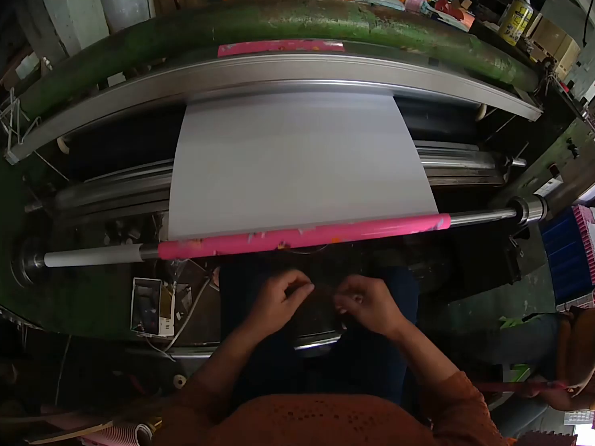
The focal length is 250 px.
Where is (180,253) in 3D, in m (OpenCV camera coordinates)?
(-0.169, 0.043, 0.326)

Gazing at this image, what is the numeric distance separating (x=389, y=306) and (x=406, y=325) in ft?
0.137

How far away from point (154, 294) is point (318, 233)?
29.72 inches

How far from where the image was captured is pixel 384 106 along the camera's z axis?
0.483m

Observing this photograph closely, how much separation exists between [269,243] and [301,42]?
2.632ft

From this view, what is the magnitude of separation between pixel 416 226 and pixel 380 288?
115 mm

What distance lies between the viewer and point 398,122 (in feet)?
1.525

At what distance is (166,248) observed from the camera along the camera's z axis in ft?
1.065

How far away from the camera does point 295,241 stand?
341mm

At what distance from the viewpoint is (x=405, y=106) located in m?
0.496

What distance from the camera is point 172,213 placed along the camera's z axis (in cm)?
36.7

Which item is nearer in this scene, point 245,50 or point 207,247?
point 207,247

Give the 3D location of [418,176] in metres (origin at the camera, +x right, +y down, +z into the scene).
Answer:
(0.227, -0.090, 0.417)

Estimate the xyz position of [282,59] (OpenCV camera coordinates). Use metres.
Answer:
(-0.044, -0.410, 0.516)

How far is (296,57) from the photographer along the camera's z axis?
1.720ft

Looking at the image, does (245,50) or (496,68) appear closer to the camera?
(496,68)

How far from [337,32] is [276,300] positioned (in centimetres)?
40.4

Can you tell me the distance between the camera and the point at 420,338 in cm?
30.2

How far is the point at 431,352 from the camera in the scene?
0.288m

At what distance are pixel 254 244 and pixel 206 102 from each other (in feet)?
1.137
